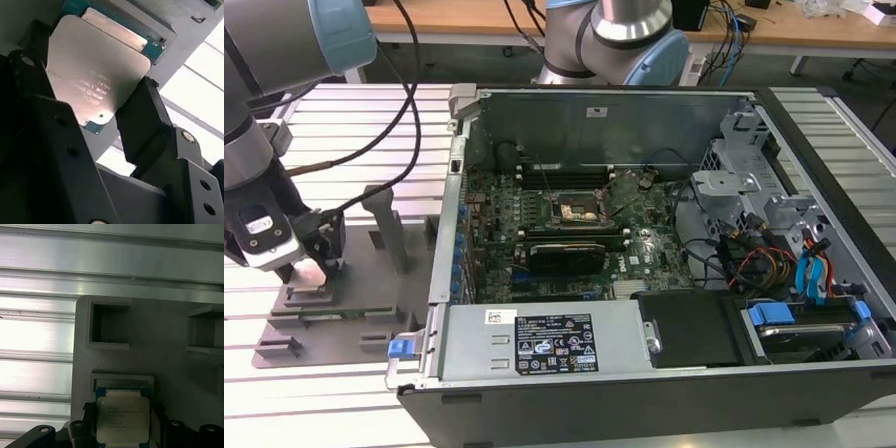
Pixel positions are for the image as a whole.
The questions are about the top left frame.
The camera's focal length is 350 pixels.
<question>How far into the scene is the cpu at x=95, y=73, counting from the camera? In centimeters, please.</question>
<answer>About 14.1 centimeters from the camera.</answer>
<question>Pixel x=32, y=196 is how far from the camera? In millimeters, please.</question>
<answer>The depth is 73 millimeters.</answer>
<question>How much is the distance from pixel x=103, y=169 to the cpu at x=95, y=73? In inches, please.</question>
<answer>I get 2.4 inches.</answer>
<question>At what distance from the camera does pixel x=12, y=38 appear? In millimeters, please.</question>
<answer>Depth: 162 millimeters.</answer>
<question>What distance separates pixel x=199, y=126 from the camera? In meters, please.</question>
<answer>Pixel x=199, y=126 sits about 0.211 meters away.</answer>
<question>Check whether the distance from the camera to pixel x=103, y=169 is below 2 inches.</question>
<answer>no</answer>
